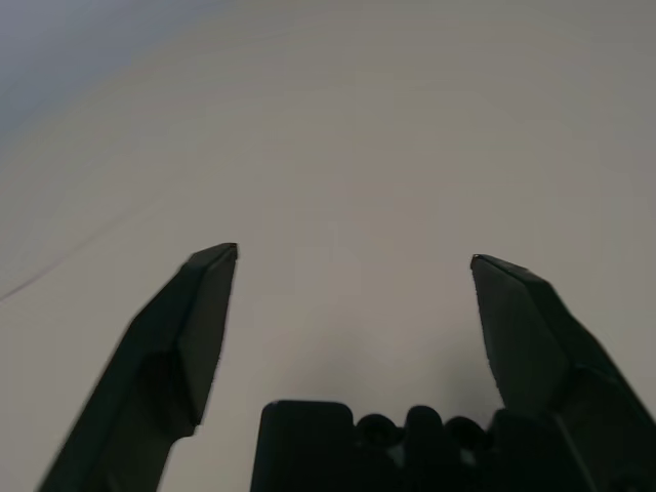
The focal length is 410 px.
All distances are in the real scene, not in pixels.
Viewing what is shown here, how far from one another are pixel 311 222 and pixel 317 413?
0.748 ft

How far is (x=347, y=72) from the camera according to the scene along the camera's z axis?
1.403ft

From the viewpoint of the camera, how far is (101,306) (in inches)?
12.65

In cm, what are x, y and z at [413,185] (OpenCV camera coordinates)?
(5.8, -4.3, 27.3)

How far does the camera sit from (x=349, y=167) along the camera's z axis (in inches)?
12.41

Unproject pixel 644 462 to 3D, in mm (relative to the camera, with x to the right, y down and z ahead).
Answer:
(48, 33, 61)

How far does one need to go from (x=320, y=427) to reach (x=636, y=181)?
0.231m

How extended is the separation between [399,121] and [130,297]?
25.6 centimetres

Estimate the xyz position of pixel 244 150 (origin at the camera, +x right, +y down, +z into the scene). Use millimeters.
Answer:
(-82, -98, 403)

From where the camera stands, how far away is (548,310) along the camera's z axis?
86mm

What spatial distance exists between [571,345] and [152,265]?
12.56 inches

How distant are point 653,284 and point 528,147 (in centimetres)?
11.3

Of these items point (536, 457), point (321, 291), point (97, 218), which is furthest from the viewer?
point (97, 218)

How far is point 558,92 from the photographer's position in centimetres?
28.0

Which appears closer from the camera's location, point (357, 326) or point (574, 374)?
point (574, 374)

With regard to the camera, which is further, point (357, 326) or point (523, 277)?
point (357, 326)

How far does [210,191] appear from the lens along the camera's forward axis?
37.5 centimetres

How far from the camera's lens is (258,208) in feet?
1.069

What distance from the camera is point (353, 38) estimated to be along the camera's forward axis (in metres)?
0.482

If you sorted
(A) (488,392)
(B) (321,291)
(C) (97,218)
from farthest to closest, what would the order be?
(C) (97,218), (B) (321,291), (A) (488,392)

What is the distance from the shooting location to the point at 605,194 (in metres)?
0.213

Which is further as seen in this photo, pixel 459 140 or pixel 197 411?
pixel 459 140

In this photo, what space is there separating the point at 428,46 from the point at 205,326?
0.394m
